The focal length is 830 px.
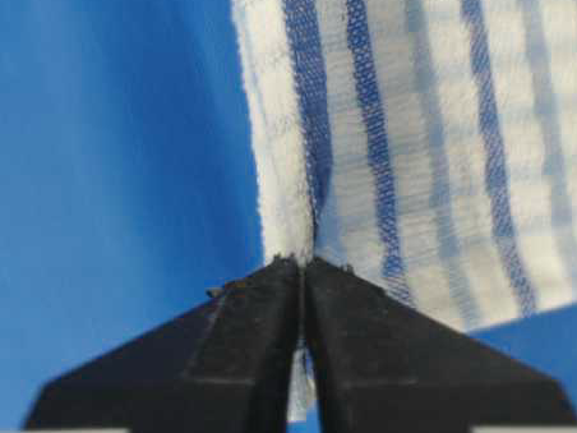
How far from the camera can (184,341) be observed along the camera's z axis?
0.103 metres

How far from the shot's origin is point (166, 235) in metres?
0.208

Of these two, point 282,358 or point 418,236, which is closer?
point 282,358

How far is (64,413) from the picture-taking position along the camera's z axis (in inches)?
3.21

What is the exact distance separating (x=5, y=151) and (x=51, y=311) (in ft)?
0.137

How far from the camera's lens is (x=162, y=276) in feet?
0.684

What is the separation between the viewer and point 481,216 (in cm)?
19.2

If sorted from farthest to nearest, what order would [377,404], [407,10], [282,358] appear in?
[407,10], [282,358], [377,404]

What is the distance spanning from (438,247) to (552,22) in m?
0.057

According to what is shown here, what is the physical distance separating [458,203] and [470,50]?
1.37 inches

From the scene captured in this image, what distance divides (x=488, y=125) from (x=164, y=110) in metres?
0.078

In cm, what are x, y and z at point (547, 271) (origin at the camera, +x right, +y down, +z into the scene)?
(6.0, 1.3, 19.1)

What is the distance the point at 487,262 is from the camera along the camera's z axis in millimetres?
192

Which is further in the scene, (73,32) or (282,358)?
(73,32)

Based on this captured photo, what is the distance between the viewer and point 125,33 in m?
0.205

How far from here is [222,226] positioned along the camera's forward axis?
8.12 inches

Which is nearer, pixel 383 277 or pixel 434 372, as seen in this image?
pixel 434 372

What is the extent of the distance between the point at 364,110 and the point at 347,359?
0.101 meters

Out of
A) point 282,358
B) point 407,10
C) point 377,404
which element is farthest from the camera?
point 407,10

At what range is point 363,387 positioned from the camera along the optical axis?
88mm

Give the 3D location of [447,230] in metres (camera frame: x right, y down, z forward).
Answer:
(0.037, 0.003, 0.191)

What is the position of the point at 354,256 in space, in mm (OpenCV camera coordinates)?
(15, 9, 190)

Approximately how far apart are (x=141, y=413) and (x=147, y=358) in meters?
0.015
